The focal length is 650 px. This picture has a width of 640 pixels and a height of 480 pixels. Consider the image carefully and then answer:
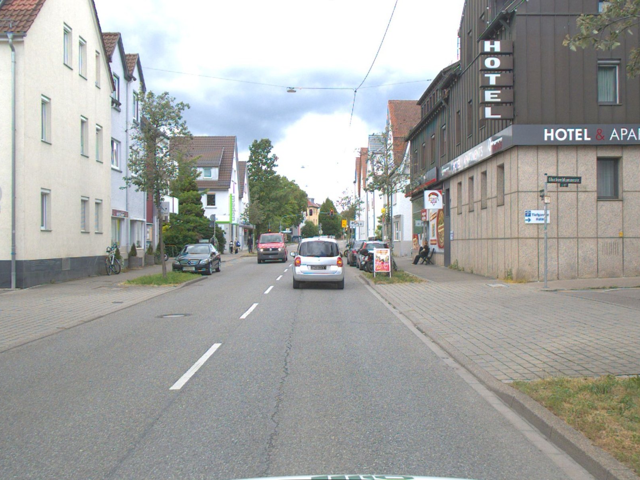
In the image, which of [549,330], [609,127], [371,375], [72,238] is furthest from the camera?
[72,238]

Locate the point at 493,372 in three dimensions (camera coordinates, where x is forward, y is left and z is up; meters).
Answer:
(7.67, -2.07, -1.50)

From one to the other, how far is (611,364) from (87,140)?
23.2m

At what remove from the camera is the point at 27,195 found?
20563 millimetres

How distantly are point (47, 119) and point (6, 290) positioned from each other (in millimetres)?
5926

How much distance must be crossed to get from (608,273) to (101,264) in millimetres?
19865

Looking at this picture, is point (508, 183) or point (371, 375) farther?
point (508, 183)

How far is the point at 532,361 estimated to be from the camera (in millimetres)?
8208

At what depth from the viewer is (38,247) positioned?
21.3 m

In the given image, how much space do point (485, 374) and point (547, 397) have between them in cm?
146

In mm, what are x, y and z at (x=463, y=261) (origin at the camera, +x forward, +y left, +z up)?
(28443, -6324, -905)

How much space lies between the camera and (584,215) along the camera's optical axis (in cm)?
2056

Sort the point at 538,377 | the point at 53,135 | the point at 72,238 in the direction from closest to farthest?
1. the point at 538,377
2. the point at 53,135
3. the point at 72,238

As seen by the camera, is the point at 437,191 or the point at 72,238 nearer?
the point at 72,238

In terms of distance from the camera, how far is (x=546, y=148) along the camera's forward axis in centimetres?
2054

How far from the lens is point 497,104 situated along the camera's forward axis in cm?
2078

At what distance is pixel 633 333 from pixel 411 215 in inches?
1550

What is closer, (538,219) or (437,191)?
(538,219)

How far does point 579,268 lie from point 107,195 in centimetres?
1947

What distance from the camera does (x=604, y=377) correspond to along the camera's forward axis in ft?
23.1

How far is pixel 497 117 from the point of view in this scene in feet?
67.9

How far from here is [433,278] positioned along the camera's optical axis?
24901 millimetres

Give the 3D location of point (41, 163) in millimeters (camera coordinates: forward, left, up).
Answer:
(21641, 9267, 2444)
